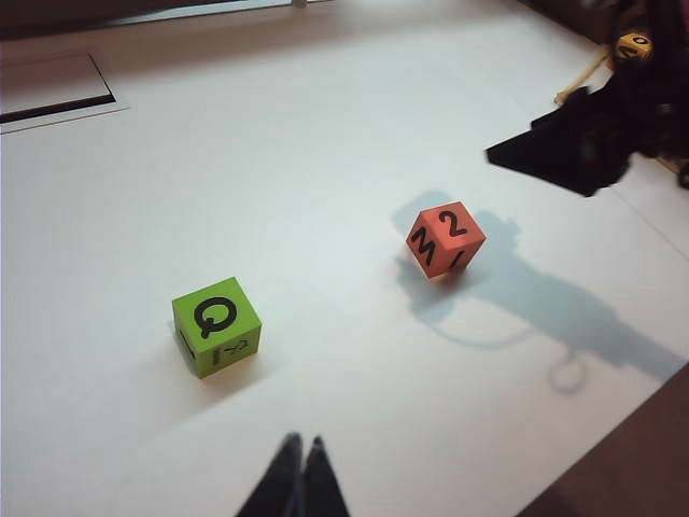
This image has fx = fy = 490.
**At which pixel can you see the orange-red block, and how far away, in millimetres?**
444,240, 473 millimeters

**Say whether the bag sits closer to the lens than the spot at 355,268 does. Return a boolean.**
I don't see the bag anywhere in the frame.

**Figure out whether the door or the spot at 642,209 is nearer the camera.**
No door in view, so I can't say.

